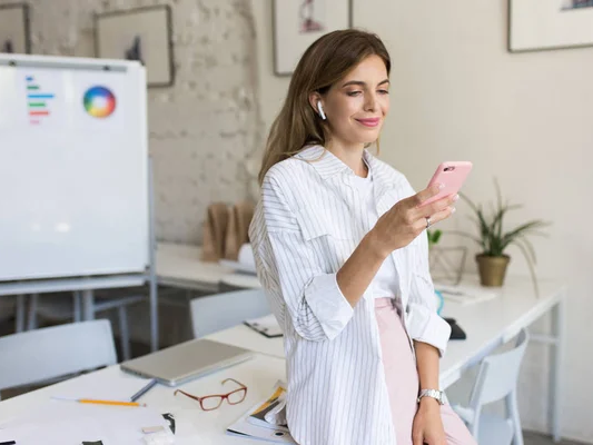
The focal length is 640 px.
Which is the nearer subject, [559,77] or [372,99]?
[372,99]

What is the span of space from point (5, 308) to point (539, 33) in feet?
12.3

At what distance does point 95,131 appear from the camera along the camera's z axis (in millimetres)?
2693

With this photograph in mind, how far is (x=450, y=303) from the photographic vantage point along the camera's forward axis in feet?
7.47

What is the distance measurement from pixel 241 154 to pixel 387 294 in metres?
2.22

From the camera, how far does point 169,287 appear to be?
3.68 meters

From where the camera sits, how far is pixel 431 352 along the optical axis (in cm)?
135

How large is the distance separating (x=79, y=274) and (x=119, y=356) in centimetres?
112

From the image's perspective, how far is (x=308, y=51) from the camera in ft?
4.37

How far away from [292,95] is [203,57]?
7.60 ft

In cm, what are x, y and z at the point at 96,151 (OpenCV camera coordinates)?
(-84, -30, 269)

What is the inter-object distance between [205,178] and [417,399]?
8.23 feet

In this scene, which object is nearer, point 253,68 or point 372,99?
point 372,99

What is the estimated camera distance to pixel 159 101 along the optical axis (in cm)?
374

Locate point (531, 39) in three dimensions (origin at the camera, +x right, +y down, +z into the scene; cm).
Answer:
(90, -70, 243)

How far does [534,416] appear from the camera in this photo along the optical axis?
2.62 metres

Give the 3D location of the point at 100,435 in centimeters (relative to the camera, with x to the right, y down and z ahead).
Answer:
(-38, 41, 124)

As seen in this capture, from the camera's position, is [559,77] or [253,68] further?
[253,68]

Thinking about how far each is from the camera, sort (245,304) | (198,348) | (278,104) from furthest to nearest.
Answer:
(278,104) → (245,304) → (198,348)

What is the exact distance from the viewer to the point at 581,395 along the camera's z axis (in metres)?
2.51

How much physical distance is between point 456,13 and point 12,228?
200 centimetres

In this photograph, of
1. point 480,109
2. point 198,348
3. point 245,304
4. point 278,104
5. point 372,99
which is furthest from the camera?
point 278,104

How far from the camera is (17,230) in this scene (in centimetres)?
262
